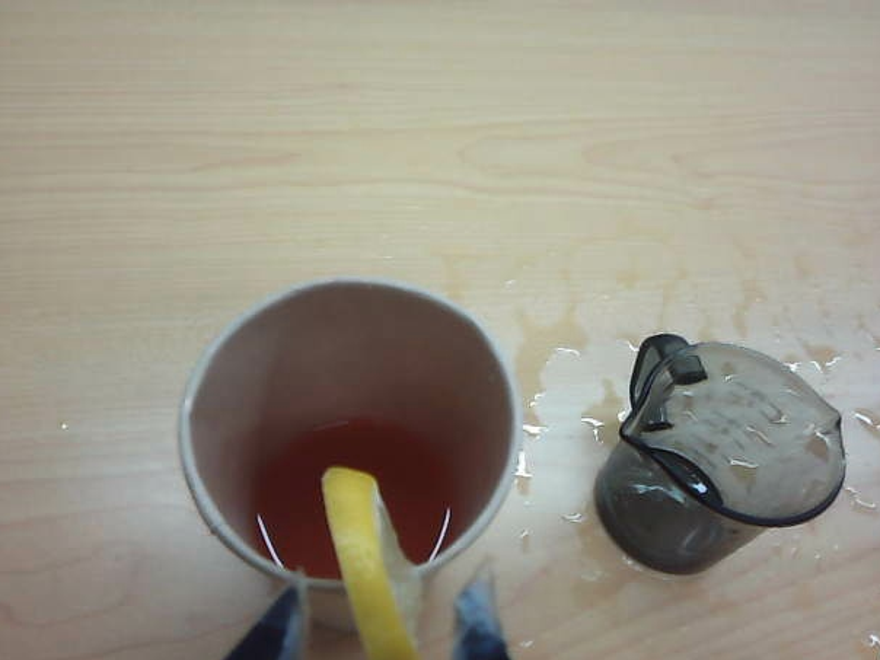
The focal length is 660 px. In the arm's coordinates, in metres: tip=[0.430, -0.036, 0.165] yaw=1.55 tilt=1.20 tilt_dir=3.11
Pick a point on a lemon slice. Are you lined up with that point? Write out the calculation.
Lemon slice: pixel (379, 576)
Where the gripper would land, going straight down: (378, 644)
Error right in the picture ≈ -0.001 m
Error up in the picture ≈ 0.010 m
Picture right, in the arm's axes = (cos(yaw), sin(yaw)) = (cos(1.55), sin(1.55)) = (0.021, 1.000)
Picture up, in the arm's axes = (-sin(yaw), cos(yaw)) = (-1.000, 0.021)
Move = error right · picture right + error up · picture up = -0.001 · (0.021, 1.000) + 0.010 · (-1.000, 0.021) = (-0.010, -0.001) m
Target = tip + move = (0.430, -0.036) + (-0.010, -0.001) = (0.420, -0.037) m
Distance to move = √((-0.010)² + (-0.001)²) = 0.010 m
Lined up (within 0.02 m)? 0.010 < 0.02, so yes
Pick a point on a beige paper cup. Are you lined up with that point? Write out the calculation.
Beige paper cup: pixel (331, 350)
Where the gripper would land, going straight down: (378, 644)
Error right in the picture ≈ -0.020 m
Error up in the picture ≈ 0.081 m
Picture right, in the arm's axes = (cos(yaw), sin(yaw)) = (cos(1.55), sin(1.55)) = (0.021, 1.000)
Picture up, in the arm's axes = (-sin(yaw), cos(yaw)) = (-1.000, 0.021)
Move = error right · picture right + error up · picture up = -0.020 · (0.021, 1.000) + 0.081 · (-1.000, 0.021) = (-0.081, -0.018) m
Target = tip + move = (0.430, -0.036) + (-0.081, -0.018) = (0.349, -0.054) m
Distance to move = √((-0.081)² + (-0.018)²) = 0.083 m
Lined up (within 0.02 m)? 0.083 ≥ 0.02, so no
